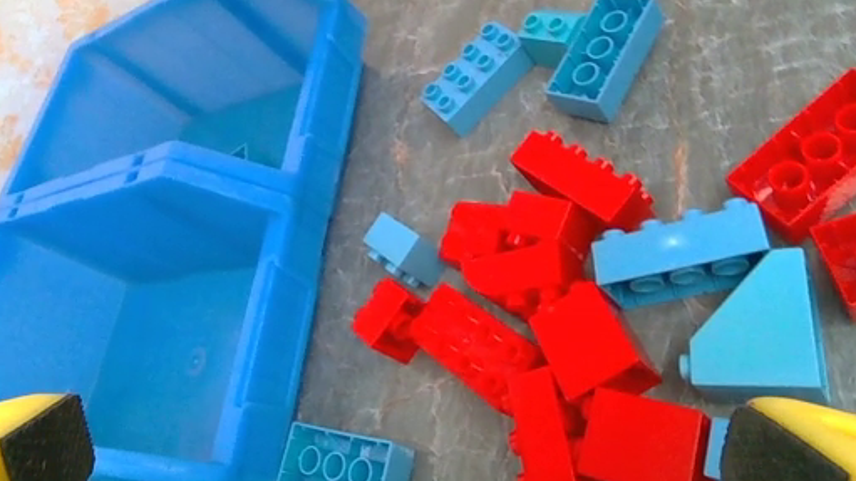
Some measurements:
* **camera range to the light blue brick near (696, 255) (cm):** 24.5
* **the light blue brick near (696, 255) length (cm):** 6.3
